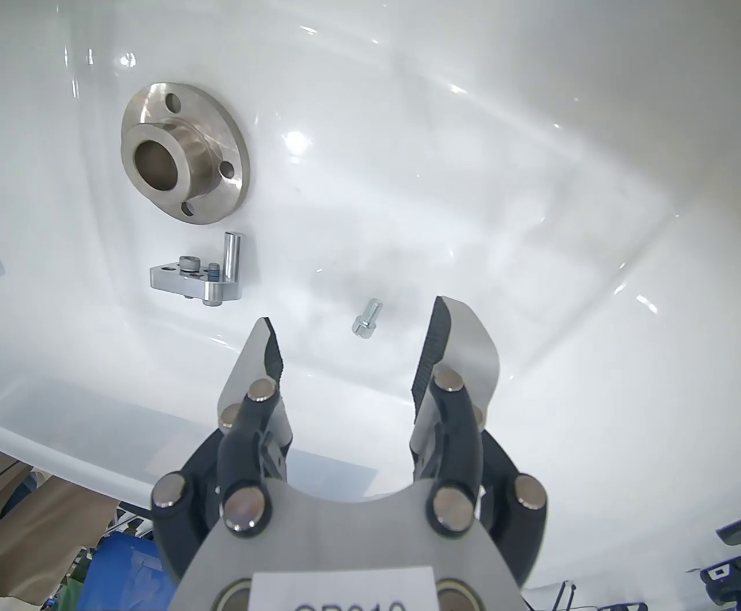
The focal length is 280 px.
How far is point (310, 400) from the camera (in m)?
0.223
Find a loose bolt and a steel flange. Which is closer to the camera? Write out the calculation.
Loose bolt: pixel (366, 319), depth ≈ 16.6 cm
Steel flange: pixel (185, 154), depth ≈ 10.7 cm
Compare the depths: 10.7 < 16.6
Closer: steel flange
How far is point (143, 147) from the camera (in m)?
0.108
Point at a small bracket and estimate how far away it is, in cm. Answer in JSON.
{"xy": [200, 276], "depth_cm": 15.0}
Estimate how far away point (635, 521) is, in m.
0.295
